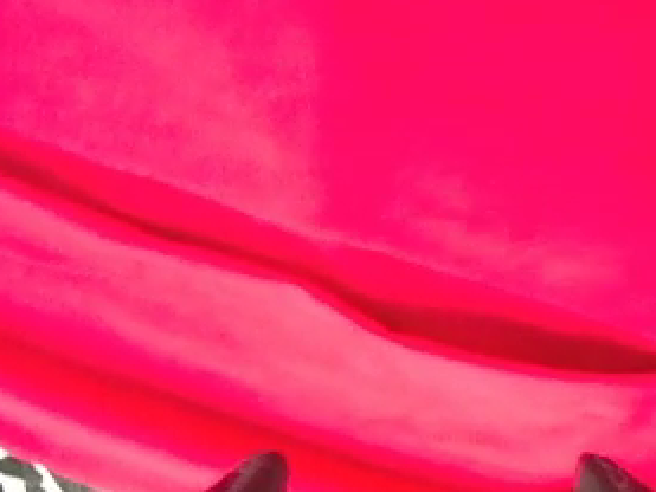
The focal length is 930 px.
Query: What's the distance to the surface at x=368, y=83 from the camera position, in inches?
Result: 7.4 in
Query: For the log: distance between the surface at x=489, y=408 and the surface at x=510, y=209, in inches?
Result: 2.1 in
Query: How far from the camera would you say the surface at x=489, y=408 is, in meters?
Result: 0.218 m
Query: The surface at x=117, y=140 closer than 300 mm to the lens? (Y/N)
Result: Y
